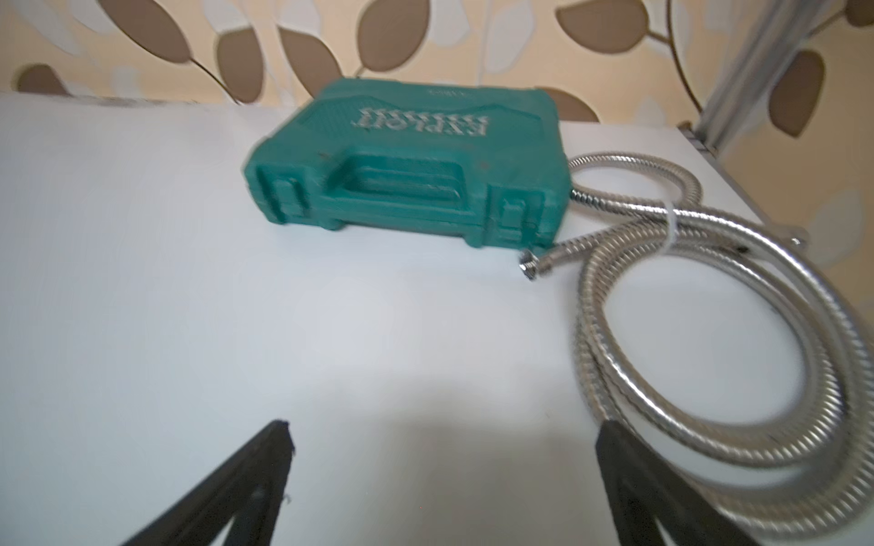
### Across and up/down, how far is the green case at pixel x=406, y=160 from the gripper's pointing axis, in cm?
2.9 left; 5.1 up

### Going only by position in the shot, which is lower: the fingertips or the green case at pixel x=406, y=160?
the fingertips

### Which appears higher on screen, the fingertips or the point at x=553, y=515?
the fingertips

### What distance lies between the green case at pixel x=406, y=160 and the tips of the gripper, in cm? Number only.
20.2

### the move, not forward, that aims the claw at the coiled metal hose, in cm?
19.8 right; 0.1 up

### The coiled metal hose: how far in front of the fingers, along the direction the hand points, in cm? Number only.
14.9

